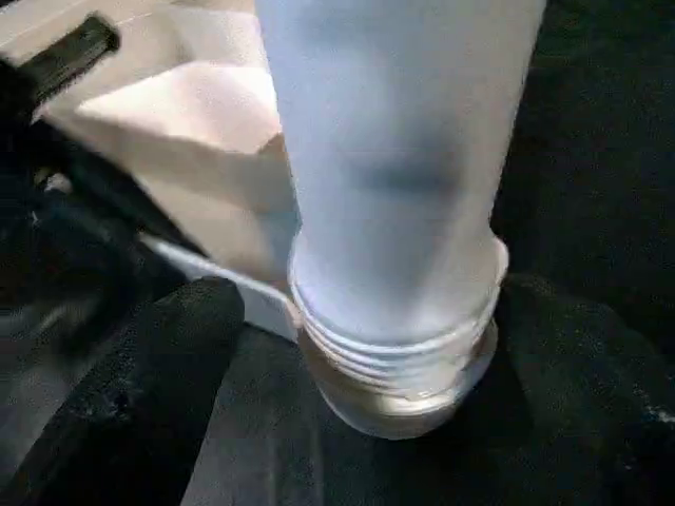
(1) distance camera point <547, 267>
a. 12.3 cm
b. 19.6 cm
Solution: b. 19.6 cm
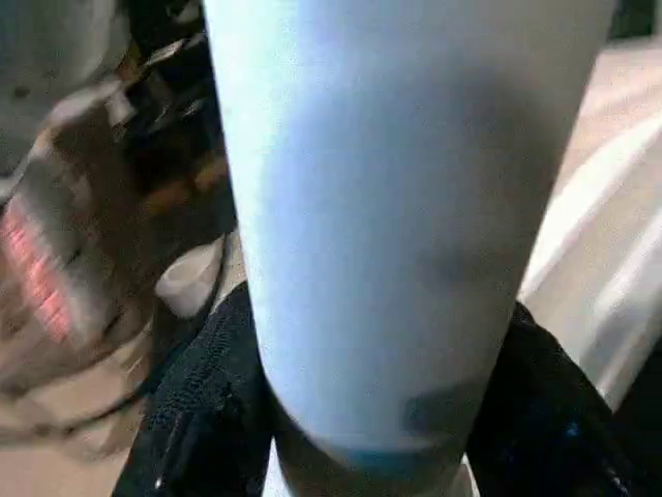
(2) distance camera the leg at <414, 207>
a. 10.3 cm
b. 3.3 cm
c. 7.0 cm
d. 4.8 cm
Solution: d. 4.8 cm
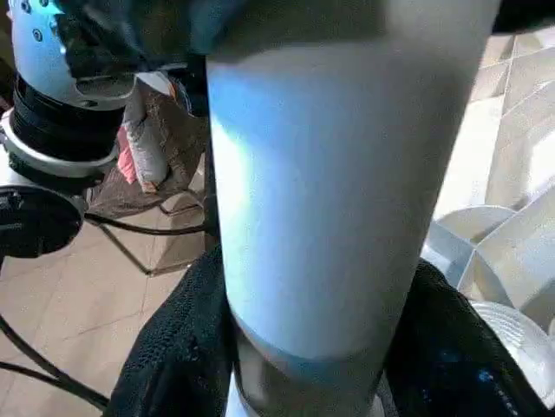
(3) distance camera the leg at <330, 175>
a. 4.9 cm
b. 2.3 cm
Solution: a. 4.9 cm
